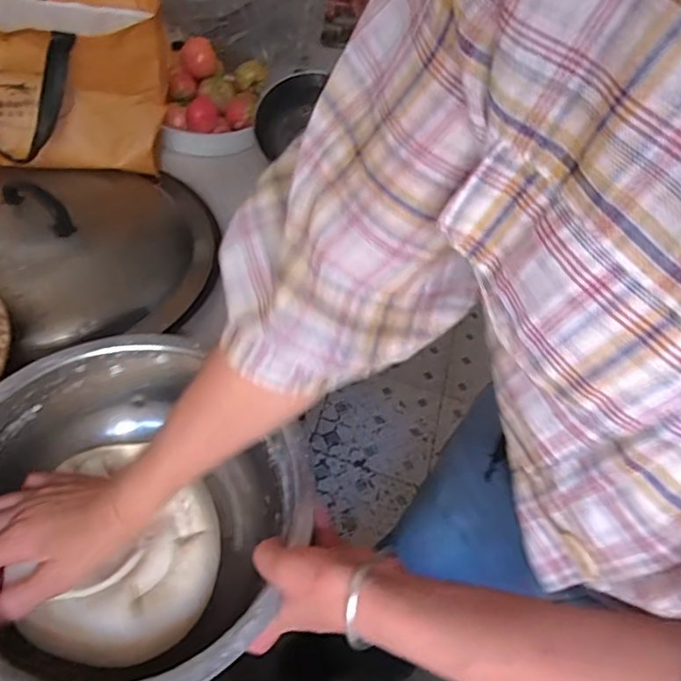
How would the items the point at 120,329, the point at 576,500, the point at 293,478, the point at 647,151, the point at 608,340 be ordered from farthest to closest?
1. the point at 120,329
2. the point at 293,478
3. the point at 576,500
4. the point at 608,340
5. the point at 647,151

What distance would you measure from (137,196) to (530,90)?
0.661 m

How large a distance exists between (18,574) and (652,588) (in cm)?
39.7

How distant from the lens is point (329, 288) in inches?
11.24

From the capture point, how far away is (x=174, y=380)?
0.518 metres

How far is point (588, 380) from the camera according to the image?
200mm

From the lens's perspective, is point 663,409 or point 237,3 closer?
point 663,409

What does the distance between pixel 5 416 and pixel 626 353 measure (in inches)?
17.75

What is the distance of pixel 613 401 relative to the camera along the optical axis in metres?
0.199

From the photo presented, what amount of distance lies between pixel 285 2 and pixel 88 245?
2.136ft

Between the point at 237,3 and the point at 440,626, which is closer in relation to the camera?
the point at 440,626

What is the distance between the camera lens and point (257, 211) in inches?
11.31

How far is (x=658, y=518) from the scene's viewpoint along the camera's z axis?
22.2 centimetres

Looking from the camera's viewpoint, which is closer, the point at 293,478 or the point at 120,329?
the point at 293,478

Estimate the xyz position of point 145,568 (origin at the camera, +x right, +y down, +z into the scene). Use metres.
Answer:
(-0.149, 0.171, 0.417)

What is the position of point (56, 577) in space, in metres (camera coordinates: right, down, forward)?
(-0.197, 0.163, 0.377)

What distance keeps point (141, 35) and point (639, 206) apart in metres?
0.624

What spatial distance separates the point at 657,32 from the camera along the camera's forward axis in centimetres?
15.5

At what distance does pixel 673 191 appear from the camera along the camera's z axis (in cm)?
17.0

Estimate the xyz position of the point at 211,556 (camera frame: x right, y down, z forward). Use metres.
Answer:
(-0.101, 0.165, 0.430)

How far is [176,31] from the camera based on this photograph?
37.59 inches

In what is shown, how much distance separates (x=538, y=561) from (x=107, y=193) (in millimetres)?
661

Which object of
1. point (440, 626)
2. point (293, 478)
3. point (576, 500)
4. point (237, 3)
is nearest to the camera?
point (576, 500)
